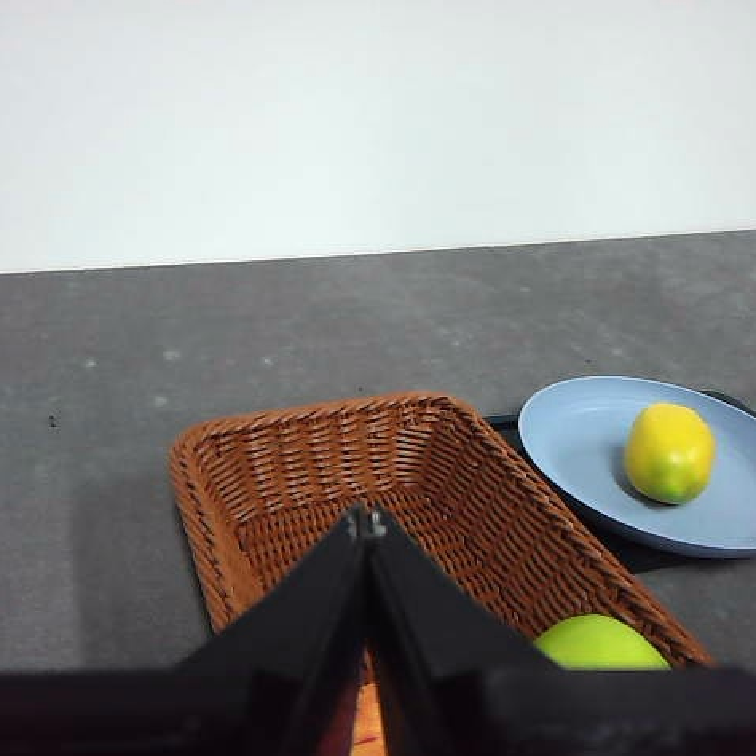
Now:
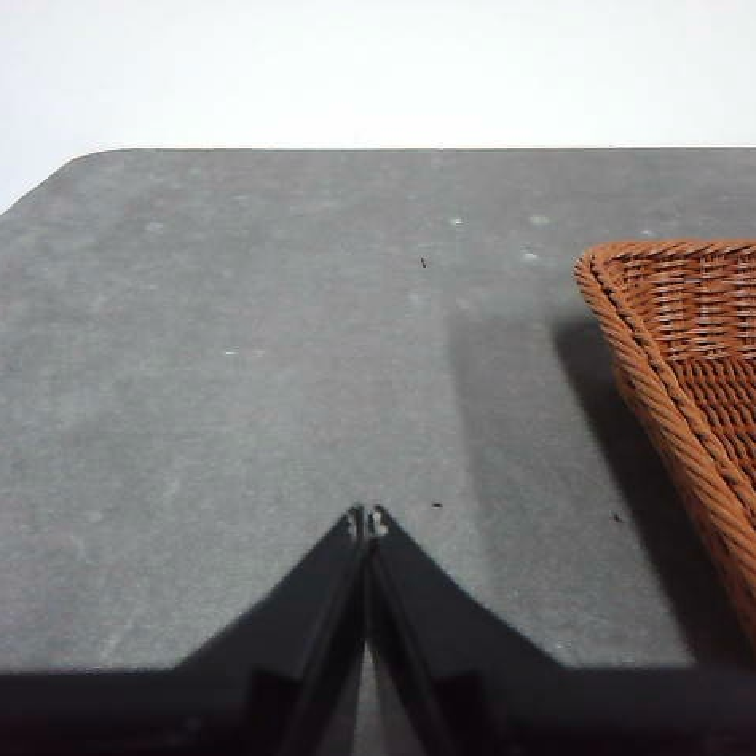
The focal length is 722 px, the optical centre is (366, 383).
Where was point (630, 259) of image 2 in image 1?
[221, 436]
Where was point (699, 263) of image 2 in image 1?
[278, 431]
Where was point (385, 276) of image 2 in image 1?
[10, 446]
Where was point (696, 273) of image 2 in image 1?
[277, 439]
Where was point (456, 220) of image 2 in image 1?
[90, 363]
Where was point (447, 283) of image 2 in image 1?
[76, 445]
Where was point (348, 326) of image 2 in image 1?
out of view
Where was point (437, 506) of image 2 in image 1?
hidden
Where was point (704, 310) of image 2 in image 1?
[289, 467]
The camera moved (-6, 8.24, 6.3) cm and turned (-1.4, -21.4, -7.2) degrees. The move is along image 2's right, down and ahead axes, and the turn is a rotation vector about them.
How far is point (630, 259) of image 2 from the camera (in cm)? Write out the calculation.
Match in image 1: (221, 436)
Lens distortion: small
Without the rotation = (221, 436) rotated by (1.4, 21.4, 7.2) degrees = (489, 416)
Parallax in y = 416 - 259 = 157 px
Pixels from centre = 416 - 383 = 33 px
Depth = (focal length · move down - pixels from centre · move ahead) / parallax = (722 · 8.24 - 33 · 6.3) / 157 = (5949.28 - 207.9) / 157 = 5741.38 / 157 = 36.6 cm
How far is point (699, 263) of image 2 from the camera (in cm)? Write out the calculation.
Match in image 1: (278, 431)
Lens distortion: small
Without the rotation = (278, 431) rotated by (1.4, 21.4, 7.2) degrees = (547, 420)
Parallax in y = 420 - 263 = 157 px
Pixels from centre = 420 - 383 = 37 px
Depth = (focal length · move down - pixels from centre · move ahead) / parallax = (722 · 8.24 - 37 · 6.3) / 157 = (5949.28 - 233.1) / 157 = 5716.18 / 157 = 36.4 cm
